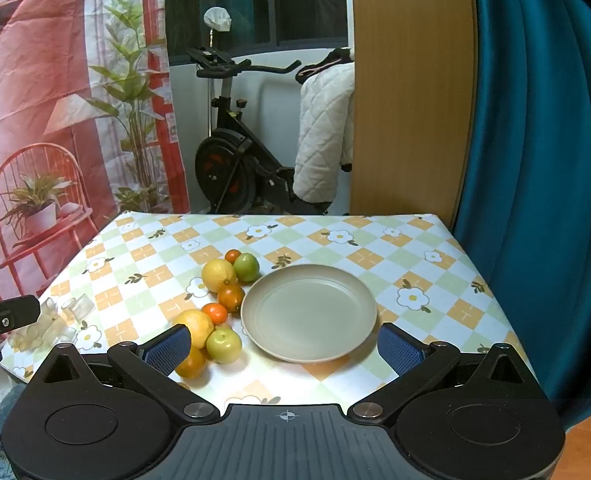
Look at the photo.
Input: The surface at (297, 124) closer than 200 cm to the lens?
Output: yes
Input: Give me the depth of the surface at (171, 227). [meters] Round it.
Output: Its depth is about 0.67 m.
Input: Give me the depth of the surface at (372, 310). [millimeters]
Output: Approximately 395 mm.
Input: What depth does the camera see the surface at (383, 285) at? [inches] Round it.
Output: Around 19 in.
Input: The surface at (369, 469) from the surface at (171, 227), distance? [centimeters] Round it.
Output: roughly 71 cm
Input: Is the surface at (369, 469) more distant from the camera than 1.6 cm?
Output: yes
